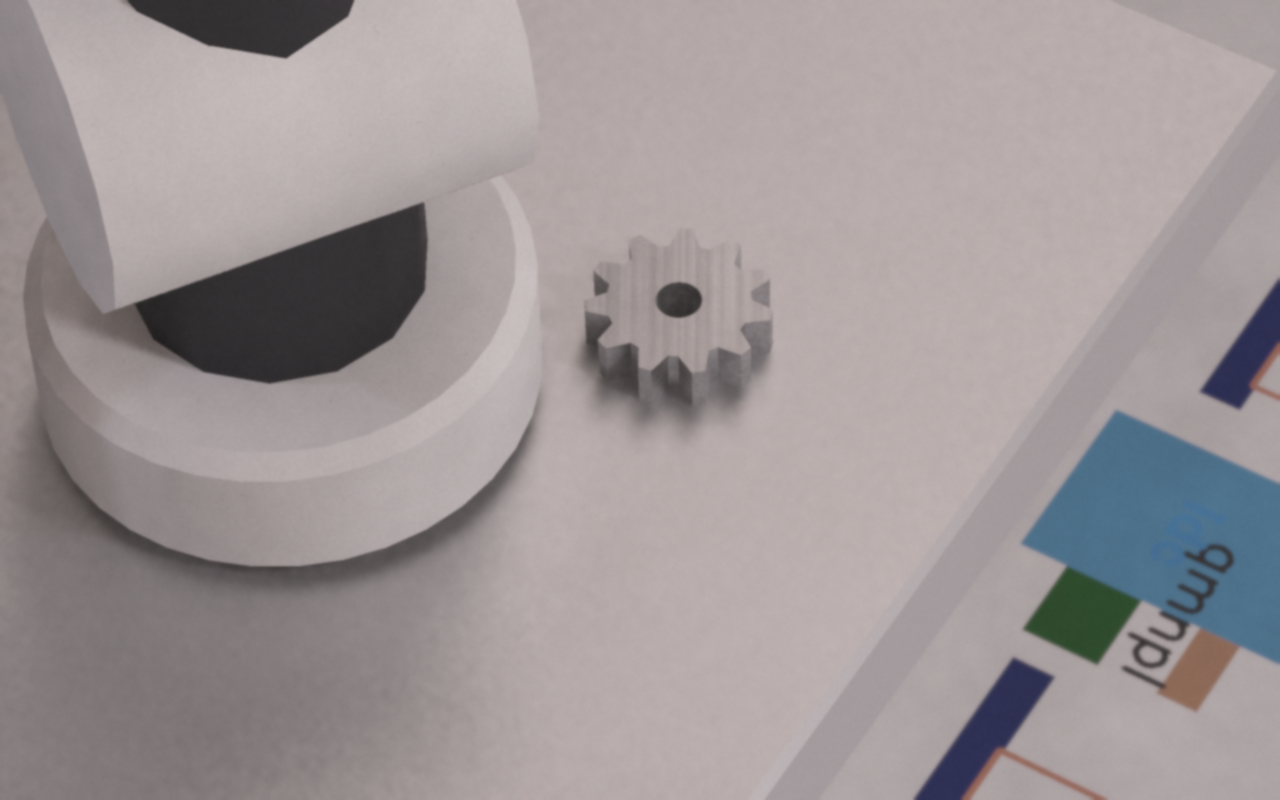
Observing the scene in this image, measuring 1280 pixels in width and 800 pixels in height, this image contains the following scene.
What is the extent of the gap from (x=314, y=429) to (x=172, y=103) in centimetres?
9.0

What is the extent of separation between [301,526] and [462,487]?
1.36 inches

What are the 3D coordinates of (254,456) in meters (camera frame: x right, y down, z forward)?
(-0.074, 0.011, 0.932)

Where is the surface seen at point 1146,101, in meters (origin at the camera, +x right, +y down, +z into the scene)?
(0.107, -0.063, 1.031)

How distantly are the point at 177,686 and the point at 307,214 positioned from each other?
4.11 inches

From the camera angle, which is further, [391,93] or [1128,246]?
[1128,246]

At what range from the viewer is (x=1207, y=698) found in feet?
5.65

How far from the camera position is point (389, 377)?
94.3 centimetres

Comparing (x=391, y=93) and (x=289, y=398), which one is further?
(x=289, y=398)

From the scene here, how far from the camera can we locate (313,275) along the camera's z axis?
0.92 metres

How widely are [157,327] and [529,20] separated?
143 millimetres

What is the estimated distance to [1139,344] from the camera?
1022mm

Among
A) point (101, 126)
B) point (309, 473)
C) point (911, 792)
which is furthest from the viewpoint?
point (911, 792)

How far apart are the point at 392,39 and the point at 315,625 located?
130 mm

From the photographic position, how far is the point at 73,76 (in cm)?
86.6

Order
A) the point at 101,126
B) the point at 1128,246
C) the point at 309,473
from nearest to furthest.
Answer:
the point at 101,126 < the point at 309,473 < the point at 1128,246

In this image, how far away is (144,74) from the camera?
868 millimetres

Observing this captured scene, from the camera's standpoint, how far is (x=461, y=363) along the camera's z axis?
0.94 meters

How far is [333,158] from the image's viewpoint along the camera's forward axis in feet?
2.91

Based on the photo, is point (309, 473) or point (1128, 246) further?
point (1128, 246)

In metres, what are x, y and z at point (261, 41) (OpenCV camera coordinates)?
(-0.068, -0.064, 0.872)

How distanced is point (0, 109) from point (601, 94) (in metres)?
0.13

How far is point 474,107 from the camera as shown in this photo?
893mm
